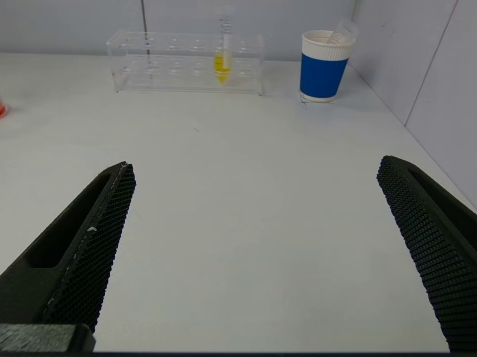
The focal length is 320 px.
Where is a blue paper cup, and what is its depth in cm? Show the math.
Position in the image: (325, 56)
Edge pixels: (324, 102), (328, 30)
Apparent size = √((328 - 324)² + (102 - 30)²) = 72 px
Real size ≈ 11.1 cm
Depth = focal length · real size / apparent size = 320 · 11.1 / 72 = 49.3 cm
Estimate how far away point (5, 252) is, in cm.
26.2
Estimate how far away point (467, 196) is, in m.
0.339
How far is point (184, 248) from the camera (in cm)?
27.3
